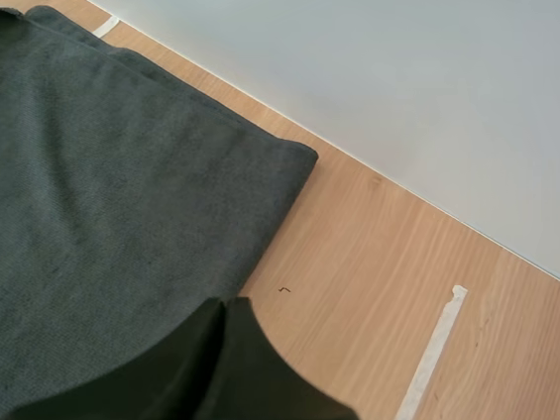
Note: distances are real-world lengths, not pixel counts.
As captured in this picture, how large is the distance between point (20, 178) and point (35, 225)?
4.8 cm

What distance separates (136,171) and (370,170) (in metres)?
0.219

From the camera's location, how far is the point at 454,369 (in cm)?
30.8

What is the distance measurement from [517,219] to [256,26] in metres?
0.271

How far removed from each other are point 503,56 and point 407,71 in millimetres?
61

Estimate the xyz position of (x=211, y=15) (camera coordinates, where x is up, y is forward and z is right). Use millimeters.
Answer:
(173, 337, -61)

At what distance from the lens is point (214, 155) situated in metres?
0.359

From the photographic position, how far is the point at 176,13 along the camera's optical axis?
1.185ft

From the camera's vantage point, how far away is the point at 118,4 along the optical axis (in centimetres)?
40.2

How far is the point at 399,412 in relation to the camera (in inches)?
11.44

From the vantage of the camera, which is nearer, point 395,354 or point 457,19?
point 457,19

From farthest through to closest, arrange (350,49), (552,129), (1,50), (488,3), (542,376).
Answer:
(1,50) → (542,376) → (350,49) → (552,129) → (488,3)

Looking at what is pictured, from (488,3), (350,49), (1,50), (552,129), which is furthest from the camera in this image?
(1,50)

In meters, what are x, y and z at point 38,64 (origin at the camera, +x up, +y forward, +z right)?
(0.144, 0.372, -0.240)

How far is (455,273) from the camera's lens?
34.1cm

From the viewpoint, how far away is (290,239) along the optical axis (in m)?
0.338

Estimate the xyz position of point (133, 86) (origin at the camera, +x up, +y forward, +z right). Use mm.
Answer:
(123, 377, -146)

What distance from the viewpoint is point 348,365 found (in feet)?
0.988

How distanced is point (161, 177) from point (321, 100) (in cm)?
16.0

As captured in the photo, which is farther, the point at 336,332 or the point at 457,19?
the point at 336,332

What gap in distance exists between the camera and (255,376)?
7.1 centimetres

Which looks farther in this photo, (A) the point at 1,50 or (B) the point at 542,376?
(A) the point at 1,50

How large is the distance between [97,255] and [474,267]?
1.066ft
